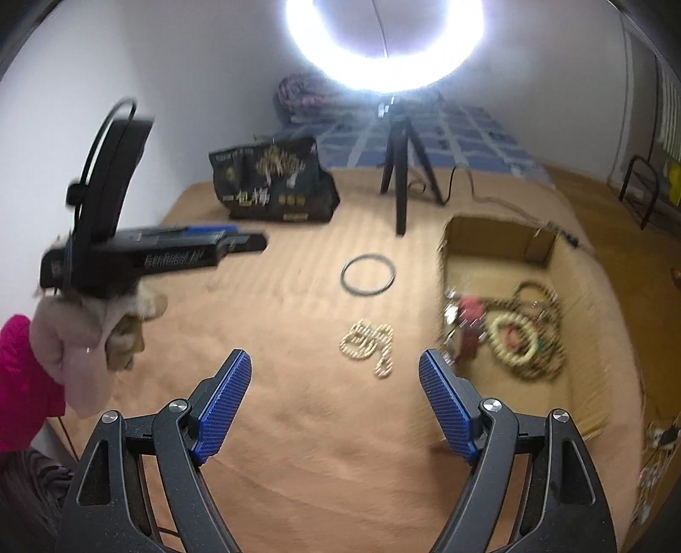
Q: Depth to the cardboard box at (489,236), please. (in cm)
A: Around 29.6 centimeters.
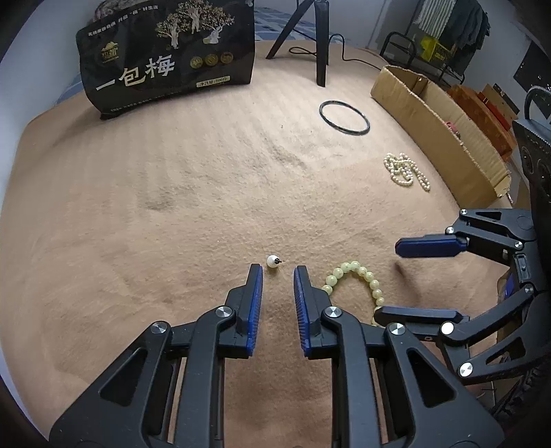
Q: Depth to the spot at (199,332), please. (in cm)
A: Around 6.4 centimeters.
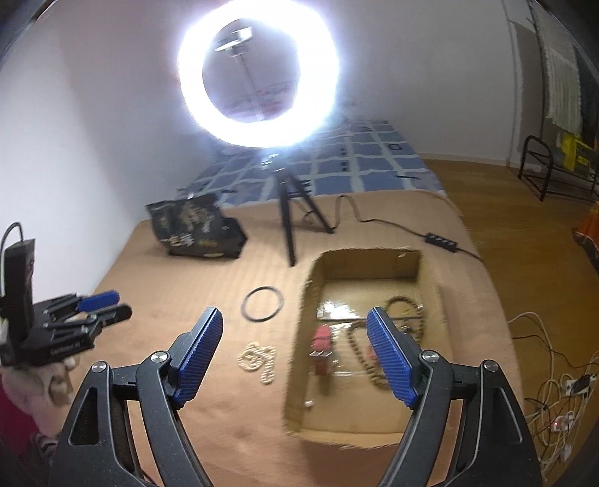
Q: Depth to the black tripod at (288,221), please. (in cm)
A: Around 41.8 centimeters.
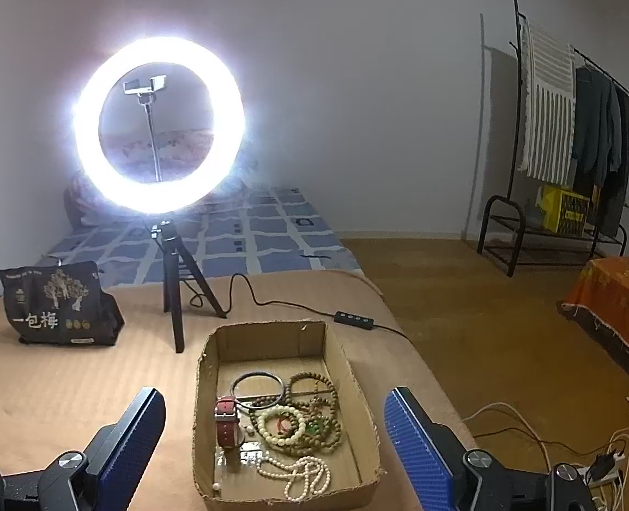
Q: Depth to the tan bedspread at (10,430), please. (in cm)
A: Around 26.5 centimeters.
